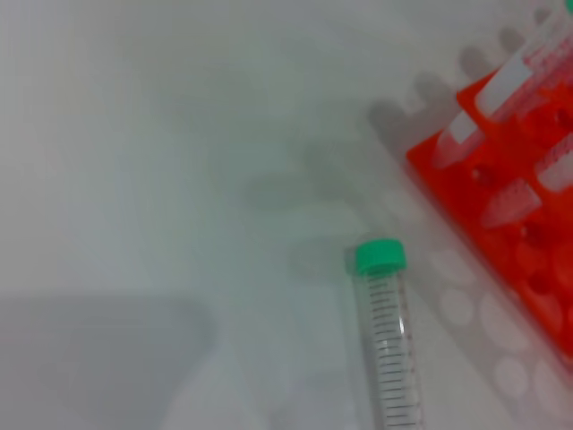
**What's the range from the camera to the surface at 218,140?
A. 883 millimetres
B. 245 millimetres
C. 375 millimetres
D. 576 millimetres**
B.

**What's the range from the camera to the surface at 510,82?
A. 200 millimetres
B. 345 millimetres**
A.

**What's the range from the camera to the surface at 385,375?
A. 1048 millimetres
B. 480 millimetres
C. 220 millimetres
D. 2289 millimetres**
C.

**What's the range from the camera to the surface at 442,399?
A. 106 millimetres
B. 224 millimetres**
B.

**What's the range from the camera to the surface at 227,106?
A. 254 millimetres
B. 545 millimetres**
A.

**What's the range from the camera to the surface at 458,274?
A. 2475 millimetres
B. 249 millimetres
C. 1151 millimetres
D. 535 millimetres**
B.

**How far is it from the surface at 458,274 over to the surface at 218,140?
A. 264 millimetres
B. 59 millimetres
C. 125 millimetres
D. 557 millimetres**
C.

